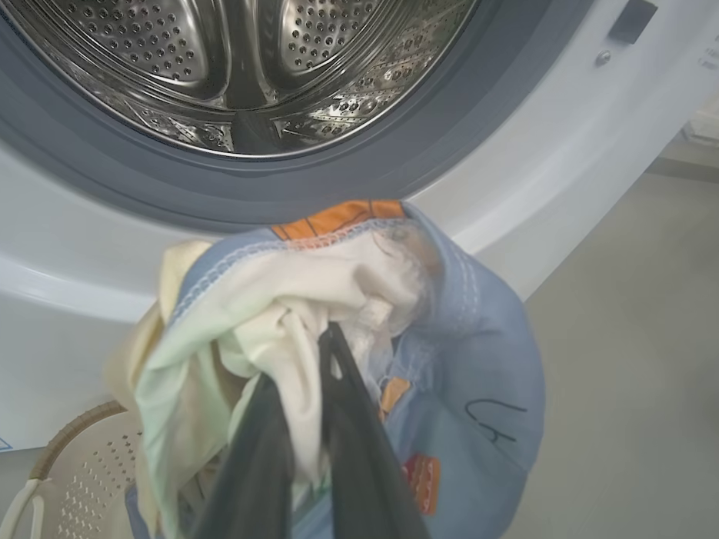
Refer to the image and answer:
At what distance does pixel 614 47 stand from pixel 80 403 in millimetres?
465

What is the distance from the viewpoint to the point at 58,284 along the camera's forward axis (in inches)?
8.38

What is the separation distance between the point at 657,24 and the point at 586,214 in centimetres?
14.6

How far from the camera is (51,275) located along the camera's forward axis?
0.210 metres

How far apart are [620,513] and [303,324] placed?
0.636 meters

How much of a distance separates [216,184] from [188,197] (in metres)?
0.022

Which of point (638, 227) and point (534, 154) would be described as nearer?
point (534, 154)

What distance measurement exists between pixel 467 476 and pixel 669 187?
5.748 ft

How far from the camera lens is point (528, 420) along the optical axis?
116 mm

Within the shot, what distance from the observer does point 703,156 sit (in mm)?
1554

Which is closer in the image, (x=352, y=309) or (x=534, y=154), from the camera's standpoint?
(x=352, y=309)

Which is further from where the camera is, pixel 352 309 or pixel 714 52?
pixel 714 52

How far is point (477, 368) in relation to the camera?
0.385 ft

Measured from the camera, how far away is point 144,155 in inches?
8.32

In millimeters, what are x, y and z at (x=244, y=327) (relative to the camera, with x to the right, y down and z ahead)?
(-26, 13, 83)

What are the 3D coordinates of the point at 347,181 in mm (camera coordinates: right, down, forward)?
(-9, -59, 255)

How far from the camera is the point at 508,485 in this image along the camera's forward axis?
120 millimetres

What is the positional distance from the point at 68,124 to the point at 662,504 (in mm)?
779

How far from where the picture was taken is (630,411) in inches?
25.45

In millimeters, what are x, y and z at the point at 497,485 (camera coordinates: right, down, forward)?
(42, 66, 121)

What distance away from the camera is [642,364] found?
28.95 inches

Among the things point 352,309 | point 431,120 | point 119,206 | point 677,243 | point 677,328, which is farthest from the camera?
point 677,243

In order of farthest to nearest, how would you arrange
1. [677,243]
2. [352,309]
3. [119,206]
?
[677,243]
[119,206]
[352,309]
